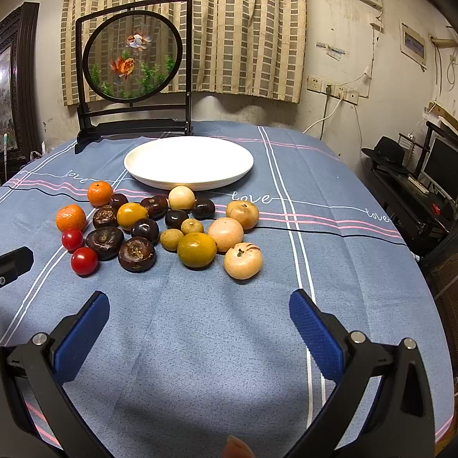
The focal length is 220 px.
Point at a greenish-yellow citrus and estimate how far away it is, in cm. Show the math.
Pixel: (197, 250)
Endpoints: (178, 244), (215, 255)
Size in the image = √((215 − 178)² + (255 − 244)²) = 39 px
Physical size ≈ 4.1 cm
Distance from the camera = focal length × physical size ÷ size in the image = 220 × 4.1 ÷ 39 = 23.1 cm
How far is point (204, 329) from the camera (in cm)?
17.8
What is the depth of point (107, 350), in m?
0.155
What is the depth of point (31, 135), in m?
1.149
